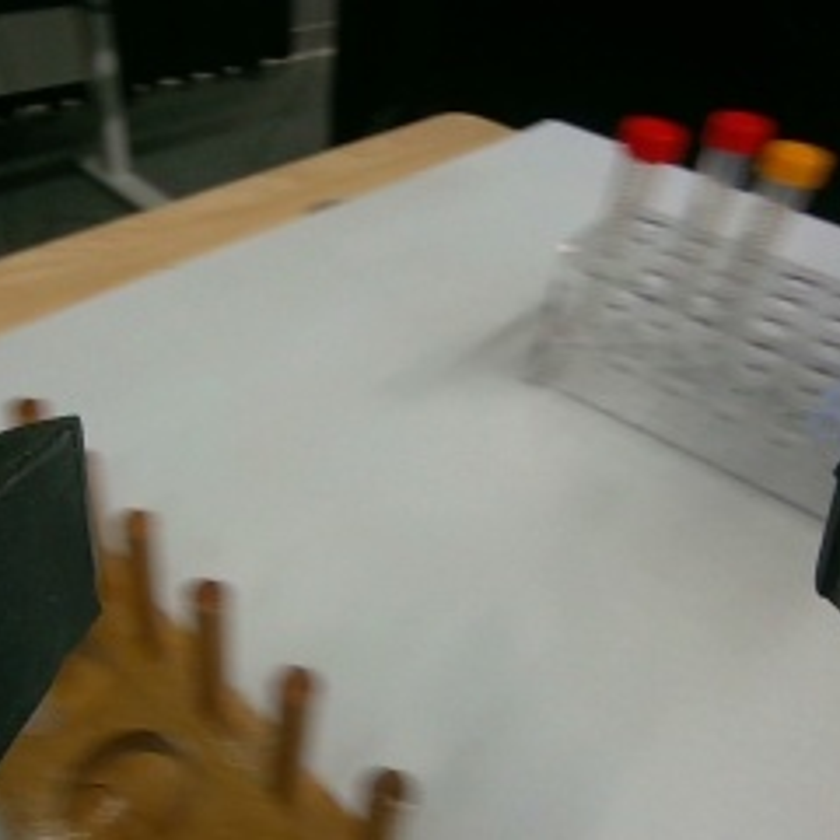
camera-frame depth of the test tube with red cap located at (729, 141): 313 mm
